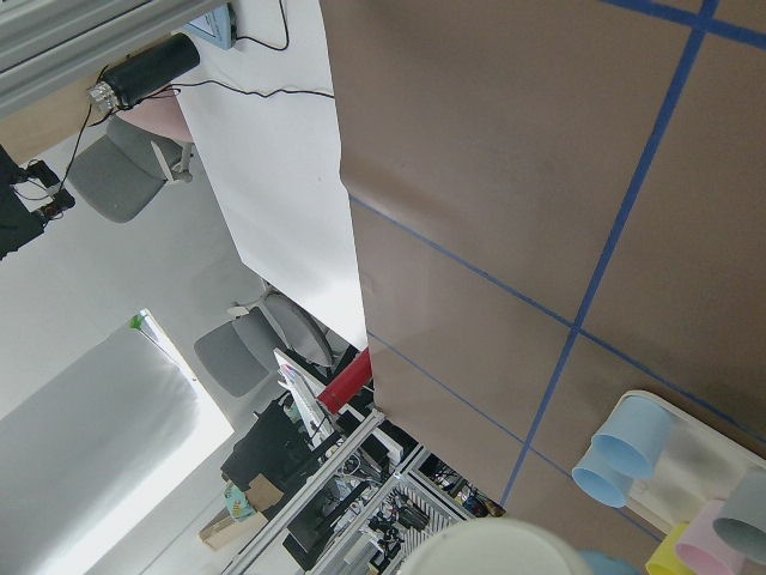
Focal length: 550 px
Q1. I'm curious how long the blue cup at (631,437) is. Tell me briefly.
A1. From one end to the other, the blue cup at (631,437) is roughly 9.7 centimeters.

